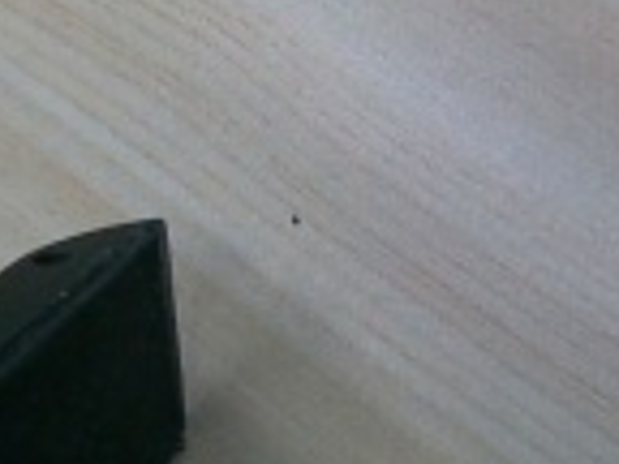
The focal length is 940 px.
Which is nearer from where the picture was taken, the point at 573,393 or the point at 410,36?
the point at 573,393

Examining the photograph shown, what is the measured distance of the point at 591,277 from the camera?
0.101 m

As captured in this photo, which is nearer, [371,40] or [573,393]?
[573,393]

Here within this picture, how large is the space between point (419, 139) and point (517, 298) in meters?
0.024

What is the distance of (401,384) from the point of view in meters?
0.101

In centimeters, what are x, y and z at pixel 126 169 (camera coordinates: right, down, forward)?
(-2.1, -0.8, 11.9)

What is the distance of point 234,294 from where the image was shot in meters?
0.110

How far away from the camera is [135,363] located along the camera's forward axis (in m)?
0.081

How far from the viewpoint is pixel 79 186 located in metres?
0.120

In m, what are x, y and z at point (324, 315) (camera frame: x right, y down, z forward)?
(0.002, 0.009, 0.106)

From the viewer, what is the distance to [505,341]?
10.1cm

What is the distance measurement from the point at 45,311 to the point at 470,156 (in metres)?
0.056

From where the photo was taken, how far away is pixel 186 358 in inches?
4.27

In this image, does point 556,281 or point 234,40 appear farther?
point 234,40

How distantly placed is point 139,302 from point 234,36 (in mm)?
53

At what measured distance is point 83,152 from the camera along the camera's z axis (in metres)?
0.122

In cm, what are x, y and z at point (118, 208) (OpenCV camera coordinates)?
(-2.1, -0.3, 11.7)

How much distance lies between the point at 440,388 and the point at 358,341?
0.010m

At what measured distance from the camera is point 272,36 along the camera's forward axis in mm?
123

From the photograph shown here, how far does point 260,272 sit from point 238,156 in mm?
16

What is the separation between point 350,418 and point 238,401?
0.040ft
